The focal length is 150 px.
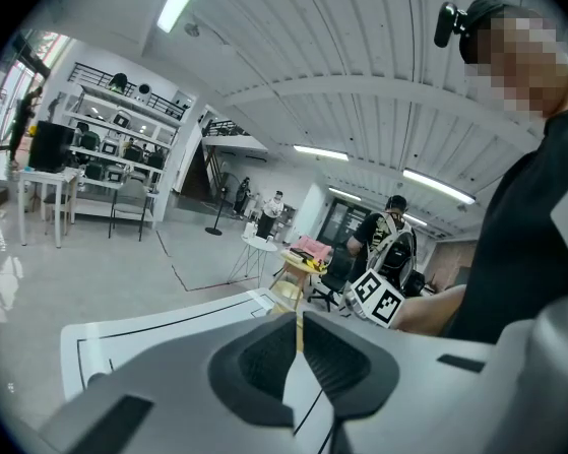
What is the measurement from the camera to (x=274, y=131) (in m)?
3.546

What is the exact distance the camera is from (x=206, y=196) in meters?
5.698

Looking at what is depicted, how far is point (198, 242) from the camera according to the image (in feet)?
8.939

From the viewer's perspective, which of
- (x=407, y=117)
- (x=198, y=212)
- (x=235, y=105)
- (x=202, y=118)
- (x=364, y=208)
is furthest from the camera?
(x=202, y=118)

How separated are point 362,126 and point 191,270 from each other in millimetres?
3285

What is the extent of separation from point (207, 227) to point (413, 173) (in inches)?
173.81

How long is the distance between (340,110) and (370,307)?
2657mm

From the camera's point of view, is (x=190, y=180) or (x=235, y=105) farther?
(x=190, y=180)

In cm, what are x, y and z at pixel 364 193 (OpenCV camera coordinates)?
(255.5, -111.4, 450.5)

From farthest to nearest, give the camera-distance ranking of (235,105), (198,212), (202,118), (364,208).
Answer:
(202,118), (364,208), (198,212), (235,105)

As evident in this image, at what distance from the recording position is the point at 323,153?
275.6cm

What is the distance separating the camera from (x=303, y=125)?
2.789 m

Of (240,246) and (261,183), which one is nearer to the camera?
(240,246)

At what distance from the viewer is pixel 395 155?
221.1 cm

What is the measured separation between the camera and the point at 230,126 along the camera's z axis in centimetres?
620.9

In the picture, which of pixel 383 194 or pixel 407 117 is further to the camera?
pixel 383 194

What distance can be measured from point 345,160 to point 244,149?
4097mm

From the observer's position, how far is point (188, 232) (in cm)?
294.5

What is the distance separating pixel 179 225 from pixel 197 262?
1444mm

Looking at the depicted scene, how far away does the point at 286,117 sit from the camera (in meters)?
2.746

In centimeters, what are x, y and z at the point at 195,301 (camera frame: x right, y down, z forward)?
(-94.2, 76.1, 140.1)

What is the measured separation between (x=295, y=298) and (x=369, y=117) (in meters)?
2.777

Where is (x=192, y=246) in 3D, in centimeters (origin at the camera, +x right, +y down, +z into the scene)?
(-160.0, 31.8, 248.3)
